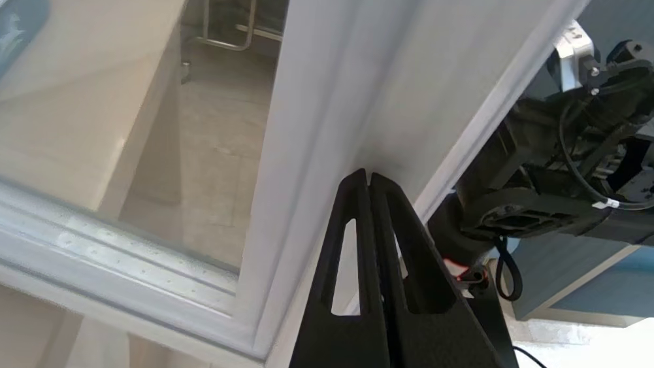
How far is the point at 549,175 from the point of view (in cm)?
39.6

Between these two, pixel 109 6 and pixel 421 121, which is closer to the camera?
pixel 421 121

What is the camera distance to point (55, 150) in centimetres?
41.4

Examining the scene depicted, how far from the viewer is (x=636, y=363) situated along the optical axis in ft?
4.848

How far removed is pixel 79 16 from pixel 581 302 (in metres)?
1.592

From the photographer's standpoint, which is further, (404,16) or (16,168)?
(16,168)

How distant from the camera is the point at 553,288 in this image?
1.358 m

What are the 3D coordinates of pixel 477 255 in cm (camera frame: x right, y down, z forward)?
(16.9, 8.1, 46.8)

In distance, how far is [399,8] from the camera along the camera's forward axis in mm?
115

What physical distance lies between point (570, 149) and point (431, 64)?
0.312 m

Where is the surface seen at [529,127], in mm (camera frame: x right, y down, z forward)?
(171, -48, 355)

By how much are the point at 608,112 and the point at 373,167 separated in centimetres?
30.0

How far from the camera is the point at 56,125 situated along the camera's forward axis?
43.2 centimetres

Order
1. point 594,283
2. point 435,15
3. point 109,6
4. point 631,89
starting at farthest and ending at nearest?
point 594,283, point 109,6, point 631,89, point 435,15

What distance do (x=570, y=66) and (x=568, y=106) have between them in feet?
0.162

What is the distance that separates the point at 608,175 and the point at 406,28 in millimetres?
372

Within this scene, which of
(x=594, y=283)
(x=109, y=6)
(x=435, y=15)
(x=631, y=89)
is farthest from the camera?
(x=594, y=283)

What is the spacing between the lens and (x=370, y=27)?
11.8 cm

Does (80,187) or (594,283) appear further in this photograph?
(594,283)

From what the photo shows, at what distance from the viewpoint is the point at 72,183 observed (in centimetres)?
39.4

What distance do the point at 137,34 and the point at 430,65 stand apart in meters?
0.534

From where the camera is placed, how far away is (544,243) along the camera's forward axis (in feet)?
4.524

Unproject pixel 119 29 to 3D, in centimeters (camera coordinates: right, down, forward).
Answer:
(-26.6, -19.8, 55.0)
